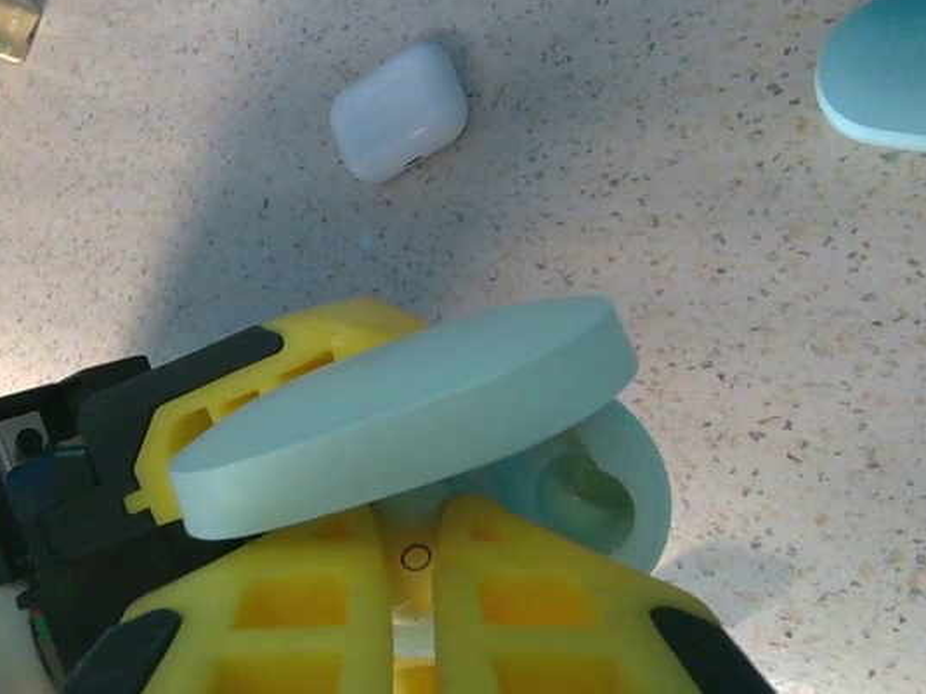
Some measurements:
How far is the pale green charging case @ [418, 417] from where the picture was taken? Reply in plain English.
Around 6.9 cm.
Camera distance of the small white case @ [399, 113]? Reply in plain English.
It's about 27.5 cm away.
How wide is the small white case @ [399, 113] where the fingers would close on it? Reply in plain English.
The small white case @ [399, 113]: about 5.8 cm.
